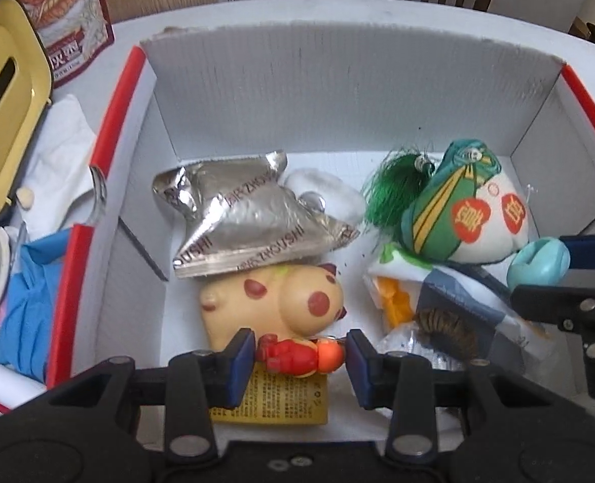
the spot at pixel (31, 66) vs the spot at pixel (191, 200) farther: spot at pixel (31, 66)
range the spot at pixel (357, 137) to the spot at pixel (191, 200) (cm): 12.9
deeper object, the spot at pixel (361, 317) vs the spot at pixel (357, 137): spot at pixel (357, 137)
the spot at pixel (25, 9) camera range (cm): 21.4
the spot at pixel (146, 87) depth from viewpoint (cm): 18.0
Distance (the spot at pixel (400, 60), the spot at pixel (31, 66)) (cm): 30.8
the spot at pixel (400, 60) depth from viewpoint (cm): 19.9
